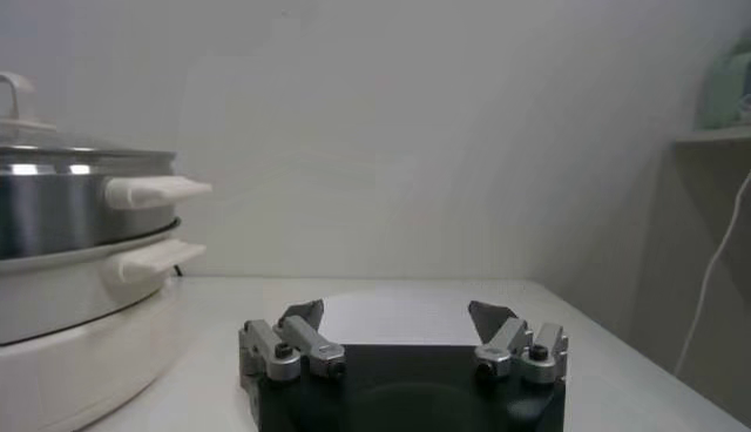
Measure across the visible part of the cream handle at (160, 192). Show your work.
Real span ≈ 8.9 cm
Opposite edges: (106, 194), (210, 191)
Span in the image = √((210 - 106)² + (194 - 191)²) = 104 px
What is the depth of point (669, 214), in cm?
74.4
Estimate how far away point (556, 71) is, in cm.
68.2
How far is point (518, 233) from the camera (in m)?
0.731
